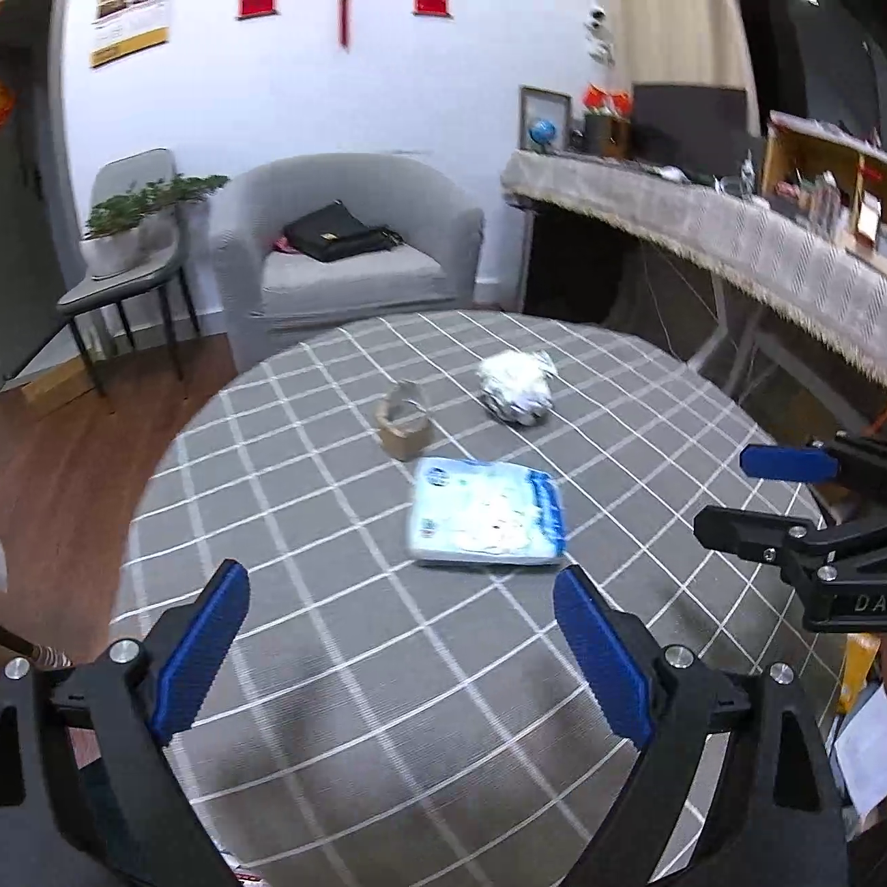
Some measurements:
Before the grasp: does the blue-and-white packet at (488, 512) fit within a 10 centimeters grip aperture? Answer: yes
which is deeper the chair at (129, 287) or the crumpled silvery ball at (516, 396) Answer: the chair
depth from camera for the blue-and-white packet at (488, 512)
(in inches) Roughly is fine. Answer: about 8 inches
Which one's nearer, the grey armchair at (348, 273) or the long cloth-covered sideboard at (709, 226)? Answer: the long cloth-covered sideboard
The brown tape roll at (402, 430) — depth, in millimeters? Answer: about 242 millimeters
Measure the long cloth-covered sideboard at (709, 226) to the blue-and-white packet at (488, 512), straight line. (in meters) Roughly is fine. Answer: about 0.93 meters
